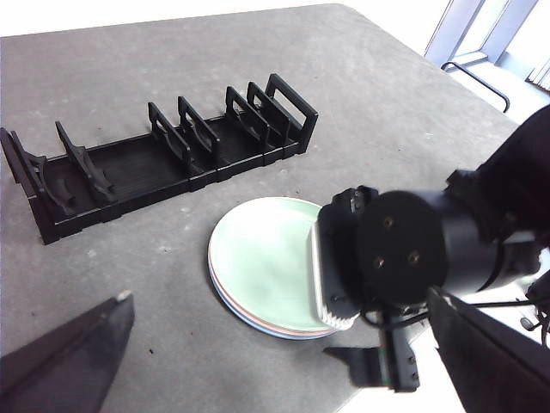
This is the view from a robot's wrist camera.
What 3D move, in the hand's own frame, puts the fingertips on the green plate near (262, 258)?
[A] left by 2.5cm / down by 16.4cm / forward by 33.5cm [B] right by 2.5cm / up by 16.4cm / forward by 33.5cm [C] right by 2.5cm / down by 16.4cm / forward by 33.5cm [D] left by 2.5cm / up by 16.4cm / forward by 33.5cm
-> A
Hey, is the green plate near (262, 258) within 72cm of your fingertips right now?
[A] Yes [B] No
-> A
